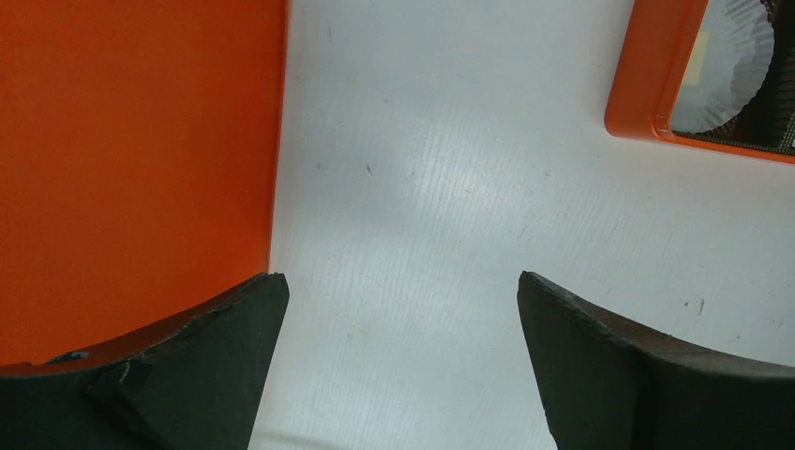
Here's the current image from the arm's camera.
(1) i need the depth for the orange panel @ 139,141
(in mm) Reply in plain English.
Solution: Its depth is about 259 millimetres.
